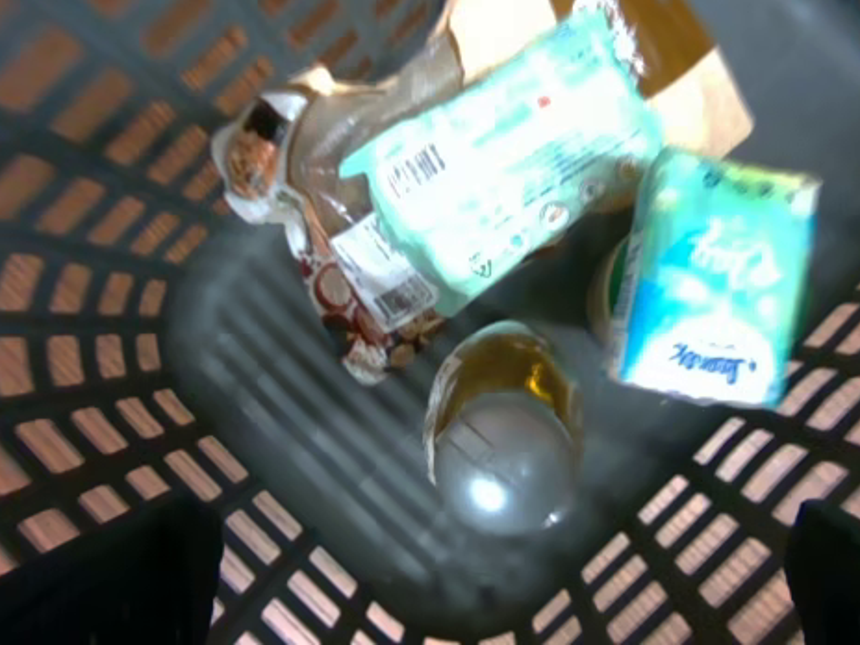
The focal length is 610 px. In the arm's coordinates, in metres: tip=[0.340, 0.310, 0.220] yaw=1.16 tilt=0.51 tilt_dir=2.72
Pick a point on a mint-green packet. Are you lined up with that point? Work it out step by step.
Mint-green packet: pixel (720, 249)
Where the gripper would land: (490, 481)
Error right in the image ≈ 0.068 m
Error up in the image ≈ 0.058 m
Image right, in the arm's axes = (cos(yaw), sin(yaw)) = (cos(1.16), sin(1.16)) = (0.399, 0.917)
Image up, in the arm's axes = (-sin(yaw), cos(yaw)) = (-0.917, 0.399)
Move = error right × image right + error up × image up = 0.068 × (0.399, 0.917) + 0.058 × (-0.917, 0.399) = (-0.026, 0.085) m
Target = tip + move = (0.340, 0.310) + (-0.026, 0.085) = (0.314, 0.395) m
Distance to move = √((-0.026)² + 0.085²) = 0.089 m
Lined up (within 0.02 m)? 0.089 ≥ 0.02, so no
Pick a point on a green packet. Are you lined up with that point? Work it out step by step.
Green packet: pixel (488, 171)
Where the gripper would land: (490, 481)
Error right in the image ≈ -0.002 m
Error up in the image ≈ 0.098 m
Image right, in the arm's axes = (cos(yaw), sin(yaw)) = (cos(1.16), sin(1.16)) = (0.399, 0.917)
Image up, in the arm's axes = (-sin(yaw), cos(yaw)) = (-0.917, 0.399)
Move = error right × image right + error up × image up = -0.002 × (0.399, 0.917) + 0.098 × (-0.917, 0.399) = (-0.091, 0.037) m
Target = tip + move = (0.340, 0.310) + (-0.091, 0.037) = (0.249, 0.347) m
Distance to move = √((-0.091)² + 0.037²) = 0.098 m
Lined up (within 0.02 m)? 0.098 ≥ 0.02, so no
